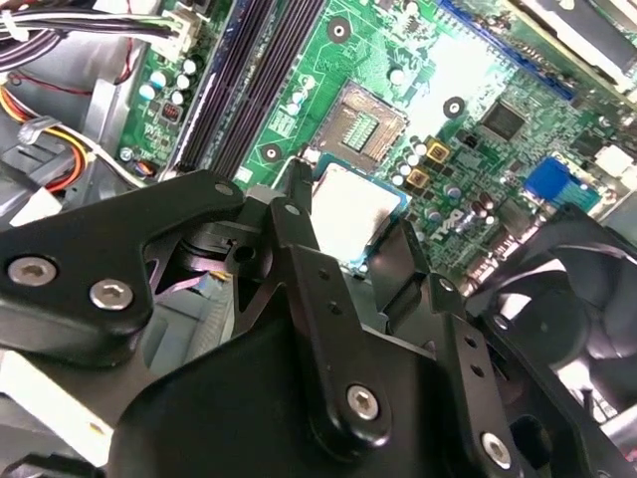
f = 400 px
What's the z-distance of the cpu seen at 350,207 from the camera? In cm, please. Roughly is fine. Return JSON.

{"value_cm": 15}

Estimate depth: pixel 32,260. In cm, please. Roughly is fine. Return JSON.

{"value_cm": 6}

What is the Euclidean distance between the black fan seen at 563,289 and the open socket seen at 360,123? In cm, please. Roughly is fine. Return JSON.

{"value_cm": 13}

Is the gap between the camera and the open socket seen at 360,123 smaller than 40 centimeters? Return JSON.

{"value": true}

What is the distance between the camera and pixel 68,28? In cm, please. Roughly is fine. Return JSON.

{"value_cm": 15}

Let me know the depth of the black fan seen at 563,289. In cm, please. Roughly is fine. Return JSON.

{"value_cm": 18}

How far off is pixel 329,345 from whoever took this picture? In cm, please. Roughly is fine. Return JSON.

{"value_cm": 7}

